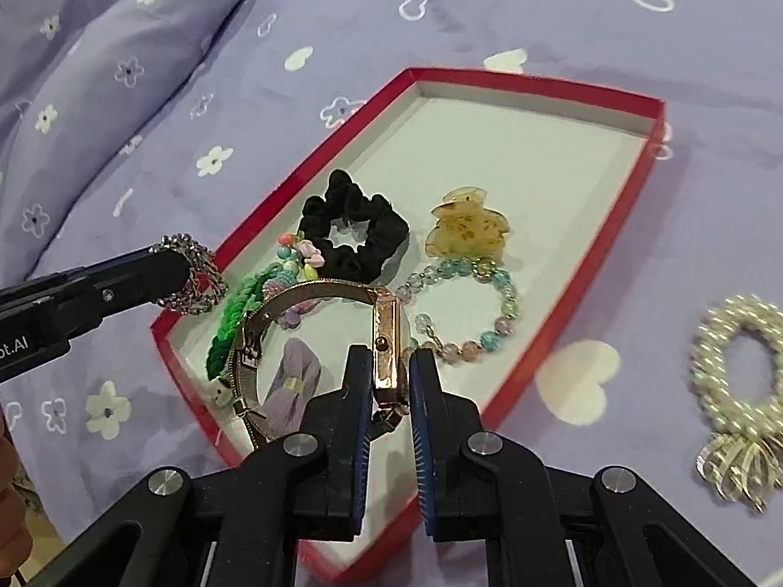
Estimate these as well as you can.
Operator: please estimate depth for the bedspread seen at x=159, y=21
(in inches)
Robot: 21 in
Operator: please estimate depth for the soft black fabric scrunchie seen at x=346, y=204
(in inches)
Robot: 11 in
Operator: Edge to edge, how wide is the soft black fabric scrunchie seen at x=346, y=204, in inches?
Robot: 2 in
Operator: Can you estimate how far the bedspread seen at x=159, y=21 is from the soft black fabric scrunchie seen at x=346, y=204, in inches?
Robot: 20 in
